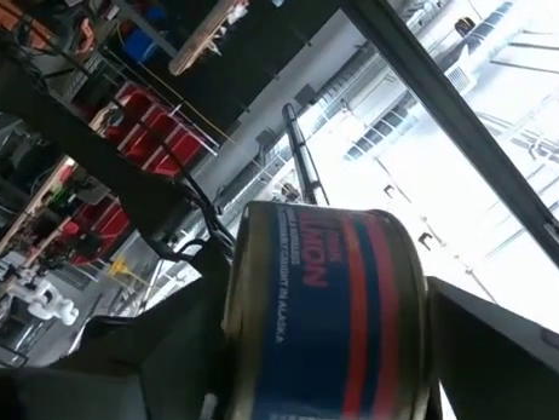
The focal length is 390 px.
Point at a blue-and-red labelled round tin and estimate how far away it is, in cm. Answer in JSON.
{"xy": [326, 315], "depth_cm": 8.7}
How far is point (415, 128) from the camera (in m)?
3.68
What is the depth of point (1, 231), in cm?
313.9
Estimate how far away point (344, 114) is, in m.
4.13
